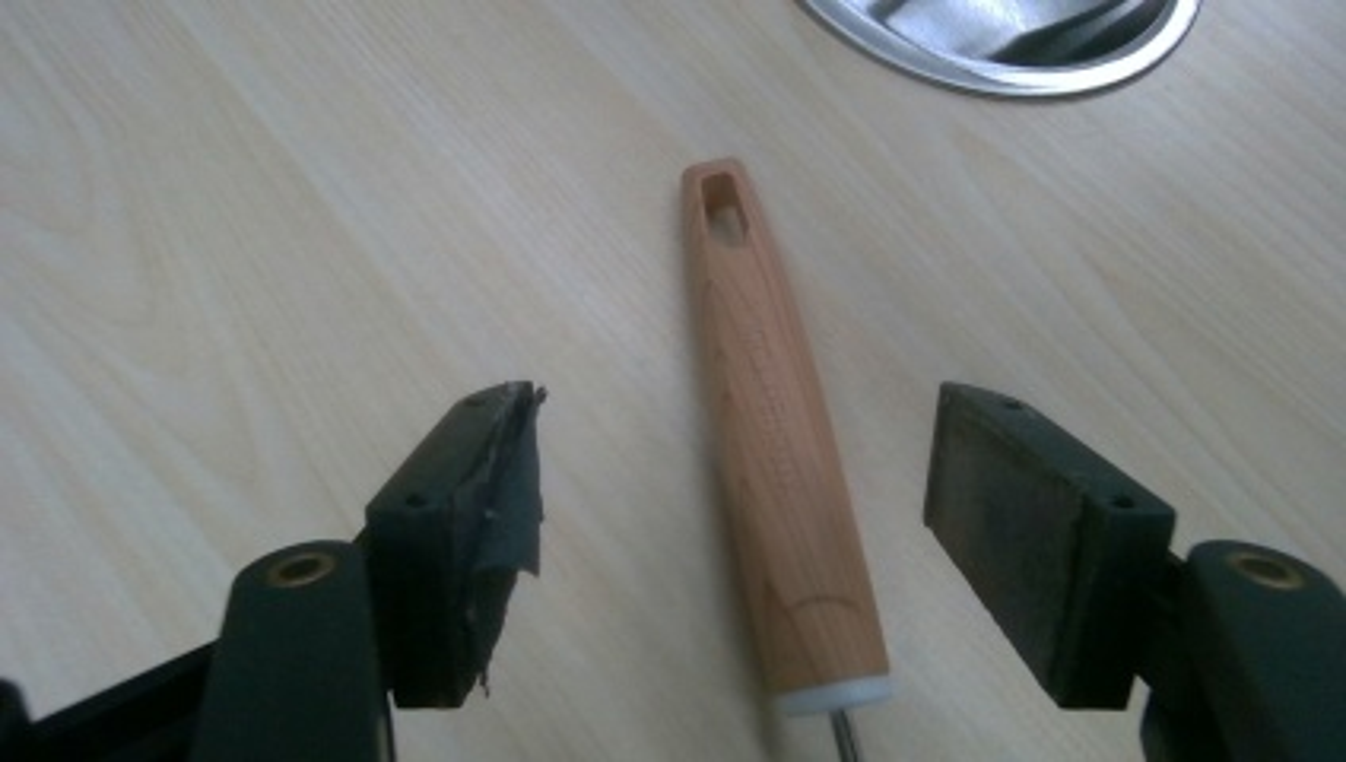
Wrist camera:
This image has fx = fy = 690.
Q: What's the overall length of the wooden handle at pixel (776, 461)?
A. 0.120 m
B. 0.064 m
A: A
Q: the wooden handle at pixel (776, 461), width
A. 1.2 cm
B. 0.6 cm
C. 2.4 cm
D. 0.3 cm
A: C
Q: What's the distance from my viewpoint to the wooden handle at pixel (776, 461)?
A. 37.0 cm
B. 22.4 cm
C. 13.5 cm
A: C
